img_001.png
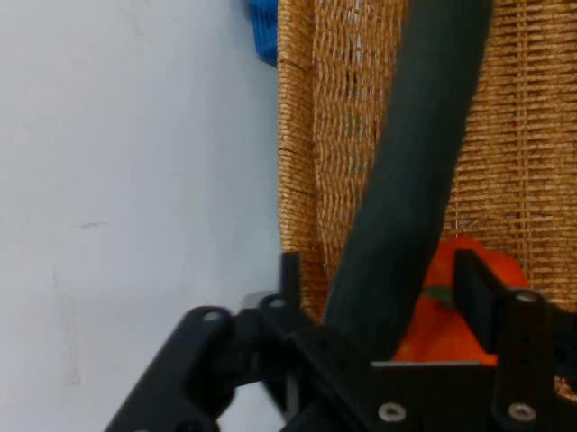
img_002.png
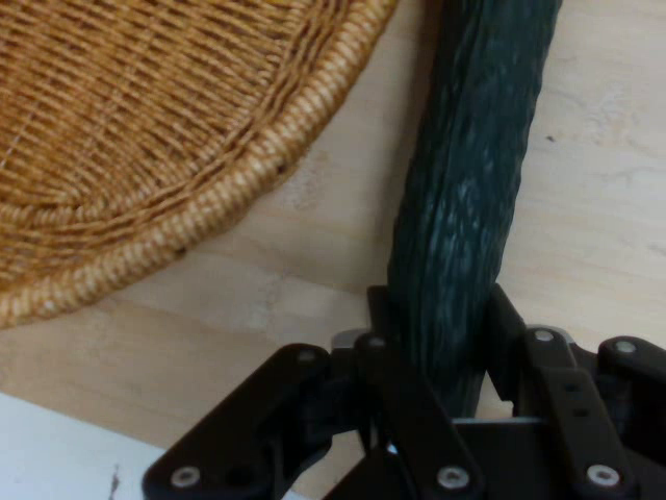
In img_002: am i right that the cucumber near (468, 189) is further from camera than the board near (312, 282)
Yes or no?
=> no
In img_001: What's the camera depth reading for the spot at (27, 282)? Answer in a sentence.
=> It's 31.7 centimeters away.
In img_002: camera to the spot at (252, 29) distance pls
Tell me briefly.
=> Maybe 23.7 centimeters.
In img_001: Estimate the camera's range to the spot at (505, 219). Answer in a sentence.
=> That's 28.1 centimeters.
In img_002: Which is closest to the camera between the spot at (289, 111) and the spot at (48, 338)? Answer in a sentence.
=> It's the spot at (289, 111).
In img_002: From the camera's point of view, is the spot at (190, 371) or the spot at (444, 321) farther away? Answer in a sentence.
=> The spot at (190, 371) is further away.
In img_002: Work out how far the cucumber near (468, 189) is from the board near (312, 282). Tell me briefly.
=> 7.1 centimeters or so.
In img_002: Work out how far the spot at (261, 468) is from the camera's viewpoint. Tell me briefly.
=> 10.4 centimeters, roughly.
